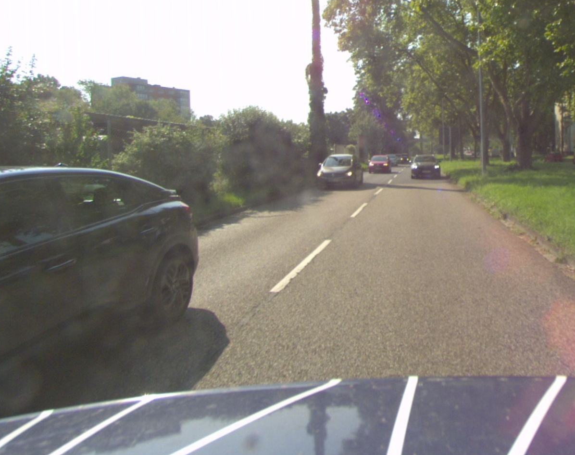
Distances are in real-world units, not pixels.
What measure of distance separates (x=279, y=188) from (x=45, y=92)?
35.9ft

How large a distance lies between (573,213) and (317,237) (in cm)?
511

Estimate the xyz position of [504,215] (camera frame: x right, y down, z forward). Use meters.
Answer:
(4.72, -0.15, 8.81)

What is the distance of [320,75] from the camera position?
25998 mm

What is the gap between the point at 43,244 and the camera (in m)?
3.45

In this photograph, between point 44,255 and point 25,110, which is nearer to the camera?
point 44,255

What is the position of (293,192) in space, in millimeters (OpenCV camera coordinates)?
(451, -1453, 18933)

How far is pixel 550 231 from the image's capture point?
613 centimetres

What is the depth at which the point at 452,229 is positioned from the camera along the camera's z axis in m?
8.10

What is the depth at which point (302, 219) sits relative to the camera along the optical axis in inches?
469

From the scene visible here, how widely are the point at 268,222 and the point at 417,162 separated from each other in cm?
1717

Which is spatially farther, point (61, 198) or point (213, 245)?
point (213, 245)

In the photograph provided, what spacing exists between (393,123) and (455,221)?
60201 millimetres

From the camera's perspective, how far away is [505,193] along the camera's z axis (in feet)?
34.4

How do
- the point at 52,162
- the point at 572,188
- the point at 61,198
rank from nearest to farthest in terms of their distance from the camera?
1. the point at 61,198
2. the point at 52,162
3. the point at 572,188

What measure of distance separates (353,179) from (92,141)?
11.6 meters

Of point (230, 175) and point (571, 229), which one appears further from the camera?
point (230, 175)

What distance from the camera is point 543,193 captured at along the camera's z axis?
10178mm

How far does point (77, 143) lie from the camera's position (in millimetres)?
9601

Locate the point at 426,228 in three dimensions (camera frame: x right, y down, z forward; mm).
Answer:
(3026, 81, 9202)

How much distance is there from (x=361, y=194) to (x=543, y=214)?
11008 mm

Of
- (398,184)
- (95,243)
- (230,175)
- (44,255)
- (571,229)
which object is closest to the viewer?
(44,255)

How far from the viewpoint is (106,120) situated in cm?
1820
